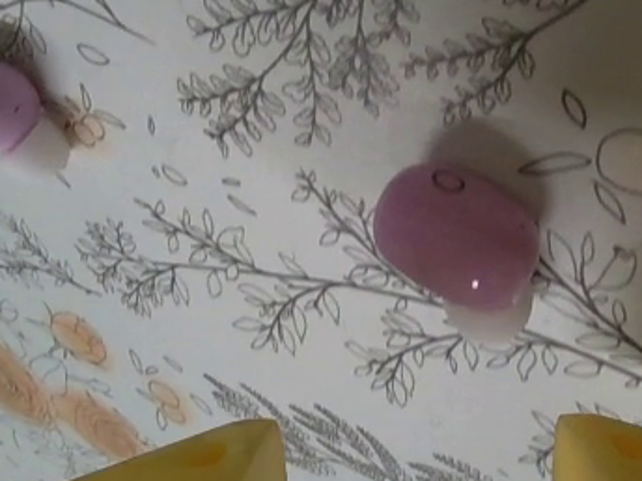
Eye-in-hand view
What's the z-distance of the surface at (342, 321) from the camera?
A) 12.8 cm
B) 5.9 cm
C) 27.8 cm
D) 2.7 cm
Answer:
A) 12.8 cm
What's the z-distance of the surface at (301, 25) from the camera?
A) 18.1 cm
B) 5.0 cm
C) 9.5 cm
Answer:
C) 9.5 cm
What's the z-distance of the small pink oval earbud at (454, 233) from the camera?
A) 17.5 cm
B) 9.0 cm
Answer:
B) 9.0 cm
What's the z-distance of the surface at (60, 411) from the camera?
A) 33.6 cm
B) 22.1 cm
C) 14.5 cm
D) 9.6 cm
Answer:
B) 22.1 cm
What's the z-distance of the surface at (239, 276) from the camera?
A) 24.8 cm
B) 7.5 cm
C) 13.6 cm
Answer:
C) 13.6 cm
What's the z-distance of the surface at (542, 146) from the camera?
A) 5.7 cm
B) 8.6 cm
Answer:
B) 8.6 cm
